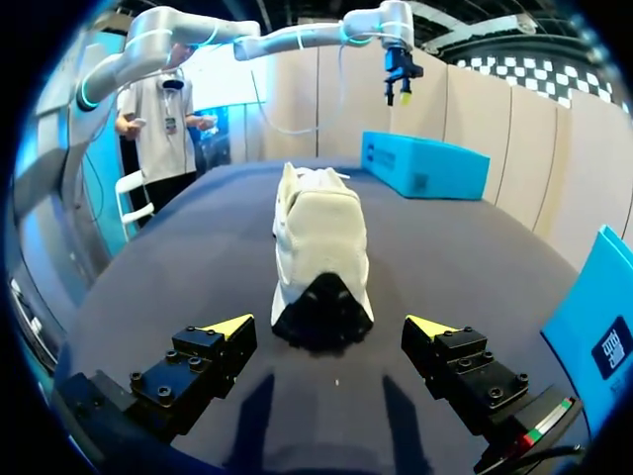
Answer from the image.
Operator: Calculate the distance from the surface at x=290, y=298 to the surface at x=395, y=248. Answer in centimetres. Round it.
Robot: roughly 19 centimetres
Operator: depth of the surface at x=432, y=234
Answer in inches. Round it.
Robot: roughly 13 inches
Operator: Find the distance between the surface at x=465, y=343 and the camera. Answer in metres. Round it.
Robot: roughly 0.06 metres
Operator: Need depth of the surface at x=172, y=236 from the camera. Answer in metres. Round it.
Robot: roughly 0.31 metres
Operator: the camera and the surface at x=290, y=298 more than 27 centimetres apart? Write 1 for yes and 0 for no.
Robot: 0
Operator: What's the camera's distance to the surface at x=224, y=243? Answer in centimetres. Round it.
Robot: roughly 29 centimetres
